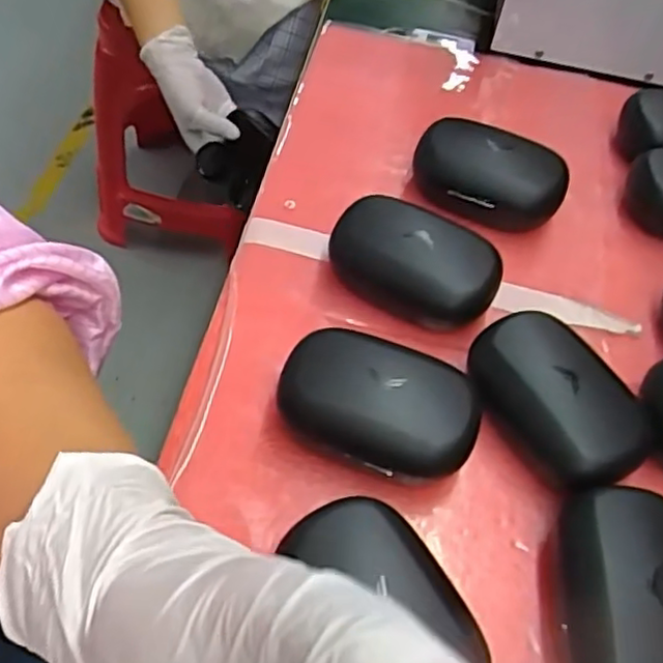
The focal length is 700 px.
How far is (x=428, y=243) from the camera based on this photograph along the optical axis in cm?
35.0

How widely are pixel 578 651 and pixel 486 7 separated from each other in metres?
0.485

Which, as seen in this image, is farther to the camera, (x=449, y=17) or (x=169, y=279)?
(x=169, y=279)

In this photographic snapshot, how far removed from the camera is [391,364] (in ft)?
0.985

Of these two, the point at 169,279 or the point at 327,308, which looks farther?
the point at 169,279

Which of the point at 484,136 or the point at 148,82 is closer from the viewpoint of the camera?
the point at 484,136

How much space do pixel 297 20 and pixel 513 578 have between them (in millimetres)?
874

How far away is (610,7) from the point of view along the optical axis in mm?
455

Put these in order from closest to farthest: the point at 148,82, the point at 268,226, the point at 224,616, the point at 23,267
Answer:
1. the point at 224,616
2. the point at 23,267
3. the point at 268,226
4. the point at 148,82

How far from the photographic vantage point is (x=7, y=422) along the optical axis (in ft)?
0.721

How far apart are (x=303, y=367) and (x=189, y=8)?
2.670ft

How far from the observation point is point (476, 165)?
0.386 m

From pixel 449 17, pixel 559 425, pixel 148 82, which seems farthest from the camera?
pixel 148 82

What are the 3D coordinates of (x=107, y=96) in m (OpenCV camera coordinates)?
(-0.392, -0.410, 1.220)

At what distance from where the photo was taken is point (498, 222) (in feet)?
1.306

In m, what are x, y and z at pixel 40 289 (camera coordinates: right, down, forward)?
(-0.111, -0.016, 0.266)

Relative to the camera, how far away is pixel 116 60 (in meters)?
1.117

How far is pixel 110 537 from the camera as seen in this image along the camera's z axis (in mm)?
172

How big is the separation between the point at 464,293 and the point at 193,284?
1.153m

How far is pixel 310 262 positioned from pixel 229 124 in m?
0.398

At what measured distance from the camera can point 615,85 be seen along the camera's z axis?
1.590 ft

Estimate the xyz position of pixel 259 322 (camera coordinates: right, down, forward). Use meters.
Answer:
(-0.036, -0.004, 0.353)

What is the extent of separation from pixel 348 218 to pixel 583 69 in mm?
252
